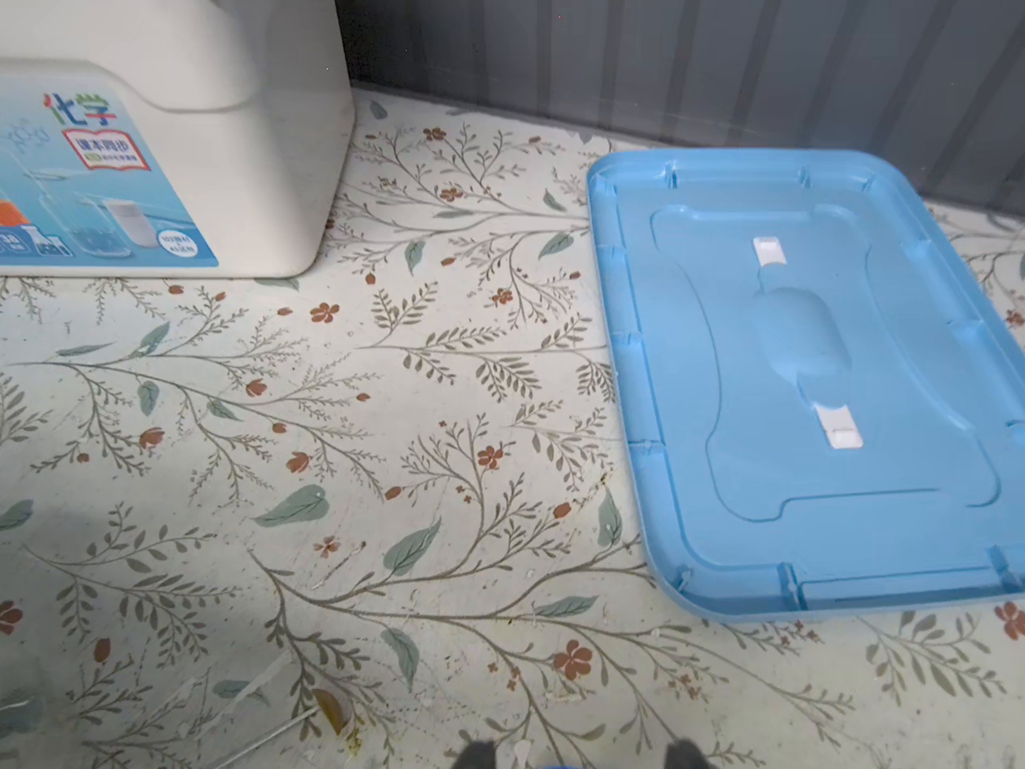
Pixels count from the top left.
[request] Suppose a robot must pull the blue label seen at column 10, row 174, not push it, so it lines up with the image centre. Which side of the blue label seen at column 10, row 174 should the gripper hold, right or left?
[reply] Right.
[request] If this photo were printed across a two-page spread, which page would the lid seen at column 864, row 466 be on, left or right?
[reply] Right.
[request] If a printer prints this photo starting from its top edge, which of the lid seen at column 864, row 466 or the blue label seen at column 10, row 174 gets printed first?
[reply] The blue label.
[request] The lid seen at column 864, row 466 is not as close as the blue label seen at column 10, row 174 to which side edge of the photo, left or right?
[reply] Left.
